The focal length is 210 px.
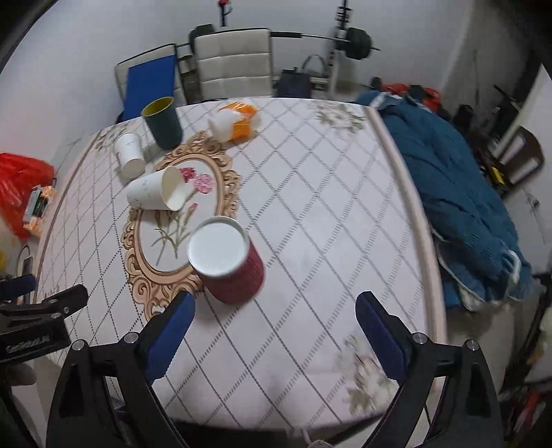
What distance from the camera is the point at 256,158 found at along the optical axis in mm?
359

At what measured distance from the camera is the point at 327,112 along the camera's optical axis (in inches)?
17.19

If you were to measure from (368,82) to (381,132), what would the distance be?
2123 mm

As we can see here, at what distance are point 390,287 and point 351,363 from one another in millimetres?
120

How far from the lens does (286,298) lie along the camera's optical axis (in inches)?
10.24

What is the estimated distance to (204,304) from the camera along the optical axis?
0.827ft

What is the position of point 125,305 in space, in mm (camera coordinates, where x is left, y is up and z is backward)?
(217, -105, -241)

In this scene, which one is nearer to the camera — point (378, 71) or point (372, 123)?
point (372, 123)

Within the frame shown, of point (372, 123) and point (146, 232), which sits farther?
point (372, 123)

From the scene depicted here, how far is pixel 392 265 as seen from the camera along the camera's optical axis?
0.281 m

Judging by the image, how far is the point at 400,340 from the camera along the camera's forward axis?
2.61 inches

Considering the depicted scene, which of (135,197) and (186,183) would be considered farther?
(186,183)

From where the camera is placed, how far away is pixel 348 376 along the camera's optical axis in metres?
0.215

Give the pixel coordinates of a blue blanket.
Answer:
(459,193)

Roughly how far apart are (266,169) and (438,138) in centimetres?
130.3

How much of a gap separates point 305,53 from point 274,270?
215.6 cm

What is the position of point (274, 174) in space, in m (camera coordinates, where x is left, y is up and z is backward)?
(0.000, 0.098, -0.344)

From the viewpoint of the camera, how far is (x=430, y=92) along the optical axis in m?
1.374
